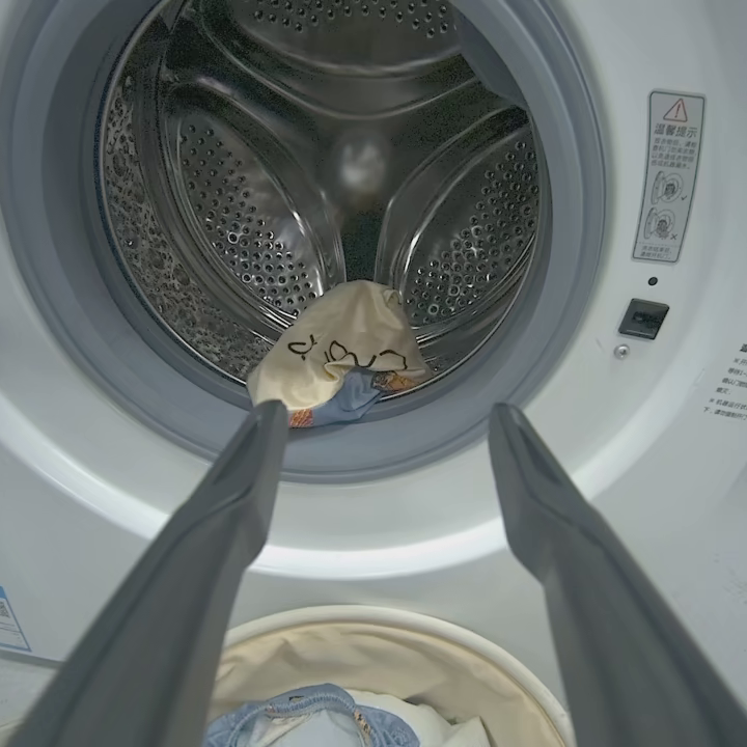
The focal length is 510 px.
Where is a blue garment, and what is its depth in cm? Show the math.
Pixel: (311, 714)
Edges: (223, 715), (395, 715)
Size in the image = 395 - 223 = 172 px
Actual size ~ 13.0 cm
Distance from the camera = focal length * actual size / size in the image = 510 * 13.0 / 172 = 38.5 cm
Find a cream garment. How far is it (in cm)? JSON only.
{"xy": [349, 333], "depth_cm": 44.5}
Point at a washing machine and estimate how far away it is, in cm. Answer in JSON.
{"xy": [72, 183], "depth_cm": 29.4}
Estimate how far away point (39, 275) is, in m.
0.294
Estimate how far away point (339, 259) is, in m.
0.665
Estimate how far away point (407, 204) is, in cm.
62.4
